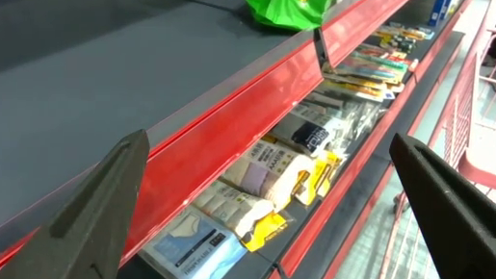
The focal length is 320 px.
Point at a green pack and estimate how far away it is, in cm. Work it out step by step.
Location: (290, 1)
Opposite edges: (248, 3), (330, 3)
Size in pixels = 330 - 248 = 82 px
Physical size ~ 7.1 cm
Depth = focal length * physical size / size in pixels = 320 * 7.1 / 82 = 27.7 cm
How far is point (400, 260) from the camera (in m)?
1.113
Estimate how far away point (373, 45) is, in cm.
121.4
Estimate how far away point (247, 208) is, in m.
0.614
